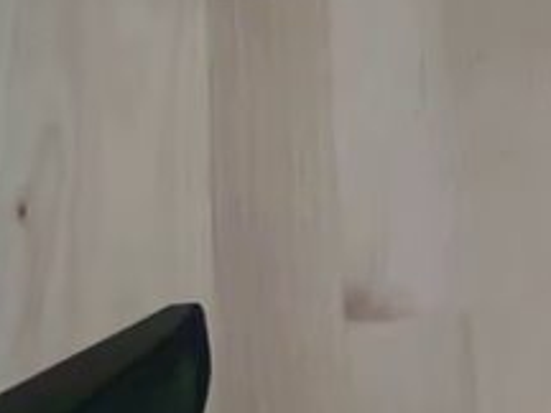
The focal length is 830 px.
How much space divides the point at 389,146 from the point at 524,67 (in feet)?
0.223

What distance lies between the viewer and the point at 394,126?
12.88 inches

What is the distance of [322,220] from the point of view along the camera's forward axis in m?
0.318

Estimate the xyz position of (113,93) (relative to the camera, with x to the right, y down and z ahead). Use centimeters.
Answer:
(-5.8, -4.3, 32.9)

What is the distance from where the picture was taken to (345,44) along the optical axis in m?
0.335

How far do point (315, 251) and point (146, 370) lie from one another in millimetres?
229

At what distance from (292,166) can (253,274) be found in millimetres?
43

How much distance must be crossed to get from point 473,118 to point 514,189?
33 millimetres

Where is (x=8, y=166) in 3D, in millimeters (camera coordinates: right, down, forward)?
(-93, -14, 322)

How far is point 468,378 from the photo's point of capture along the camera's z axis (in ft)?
0.999

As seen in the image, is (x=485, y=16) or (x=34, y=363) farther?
(x=485, y=16)

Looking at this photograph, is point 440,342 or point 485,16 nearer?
point 440,342

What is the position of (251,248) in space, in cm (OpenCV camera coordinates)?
(-0.7, 1.6, 31.6)

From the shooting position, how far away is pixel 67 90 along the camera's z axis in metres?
0.329

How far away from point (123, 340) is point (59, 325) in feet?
0.734

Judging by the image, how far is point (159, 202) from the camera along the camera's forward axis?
0.320 m

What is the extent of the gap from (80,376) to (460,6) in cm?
29.0

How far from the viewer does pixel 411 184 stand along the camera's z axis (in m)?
0.322

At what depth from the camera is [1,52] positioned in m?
0.332

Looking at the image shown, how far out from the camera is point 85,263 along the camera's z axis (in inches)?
12.37
